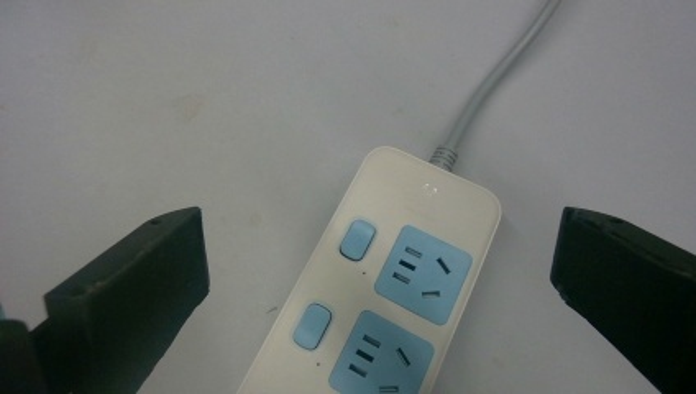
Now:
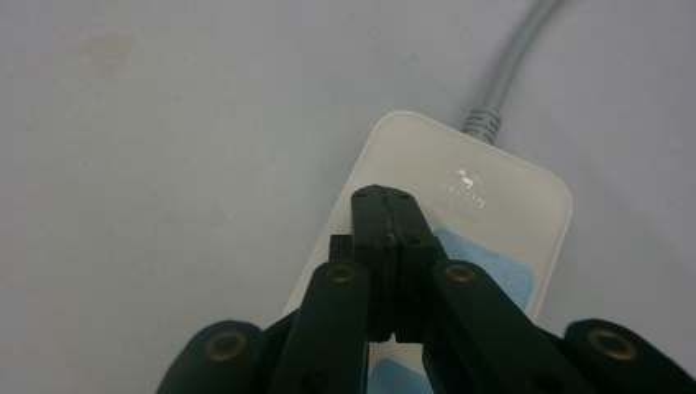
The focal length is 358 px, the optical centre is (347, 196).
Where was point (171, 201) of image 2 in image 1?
[225, 209]
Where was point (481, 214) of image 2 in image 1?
[437, 216]
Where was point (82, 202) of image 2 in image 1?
[164, 209]
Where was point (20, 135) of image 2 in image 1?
[124, 162]
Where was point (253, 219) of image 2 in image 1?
[282, 222]
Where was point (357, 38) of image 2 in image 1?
[359, 97]
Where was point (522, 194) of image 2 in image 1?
[466, 203]
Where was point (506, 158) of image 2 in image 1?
[455, 179]
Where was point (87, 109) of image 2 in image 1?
[170, 145]
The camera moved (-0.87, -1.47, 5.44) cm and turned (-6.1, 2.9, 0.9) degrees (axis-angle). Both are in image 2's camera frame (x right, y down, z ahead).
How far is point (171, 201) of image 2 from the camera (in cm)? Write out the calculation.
In image 1: (225, 209)
Lens distortion: small
Without the rotation = (225, 209) rotated by (6.1, -2.9, -0.9) degrees = (204, 173)
Parallax in x = 204 - 171 = 33 px
Pixels from centre = 204 - 347 = -143 px
Depth = (focal length * move right - pixels from centre * move ahead) / parallax = (358 * (-0.87) - (-143) * 5.44) / 33 = (-311.46 - (-777.92)) / 33 = 466.46 / 33 = 14.1 cm
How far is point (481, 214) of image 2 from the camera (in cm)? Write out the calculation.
In image 1: (437, 216)
Lens distortion: small
Without the rotation = (437, 216) rotated by (6.1, -2.9, -0.9) degrees = (418, 177)
Parallax in x = 418 - 481 = -63 px
Pixels from centre = 418 - 347 = 71 px
Depth = (focal length * move right - pixels from centre * move ahead) / parallax = (358 * (-0.87) - 71 * 5.44) / (-63) = (-311.46 - 386.24) / (-63) = -697.7 / (-63) = 11.1 cm
